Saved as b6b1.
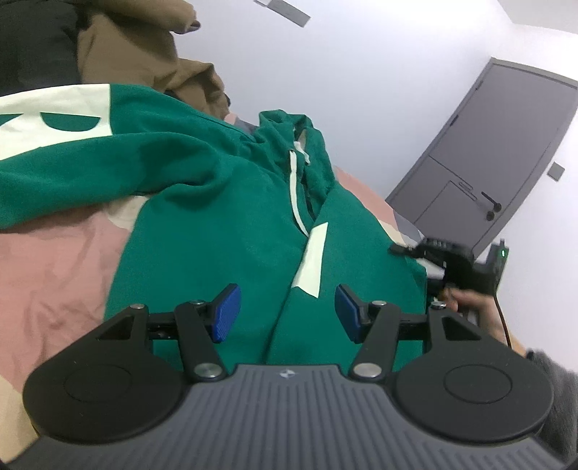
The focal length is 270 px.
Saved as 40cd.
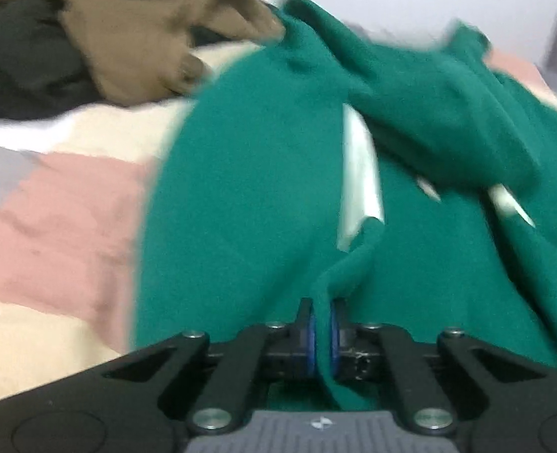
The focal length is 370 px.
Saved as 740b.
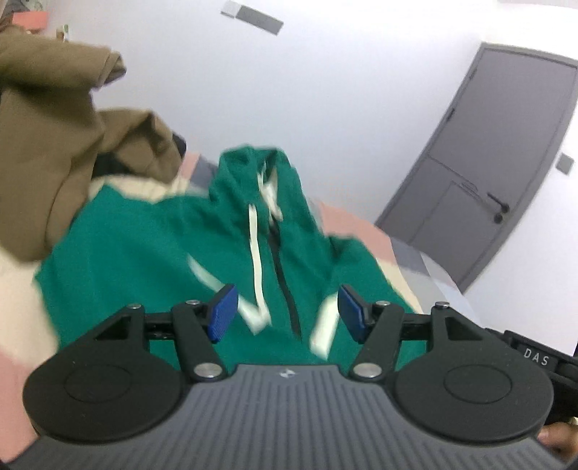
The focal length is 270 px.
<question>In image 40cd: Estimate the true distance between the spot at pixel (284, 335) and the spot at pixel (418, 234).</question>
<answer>0.2 m</answer>
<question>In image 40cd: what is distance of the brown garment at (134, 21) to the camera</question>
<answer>0.4 m</answer>
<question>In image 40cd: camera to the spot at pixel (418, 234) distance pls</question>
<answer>0.3 m</answer>
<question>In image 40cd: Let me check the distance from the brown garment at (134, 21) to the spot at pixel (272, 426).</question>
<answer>0.5 m</answer>
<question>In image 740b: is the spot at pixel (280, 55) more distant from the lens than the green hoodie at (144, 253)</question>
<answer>yes</answer>
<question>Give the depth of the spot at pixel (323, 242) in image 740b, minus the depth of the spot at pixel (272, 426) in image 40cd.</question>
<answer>0.5 m</answer>
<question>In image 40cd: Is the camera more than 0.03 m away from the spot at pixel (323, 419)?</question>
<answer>yes</answer>
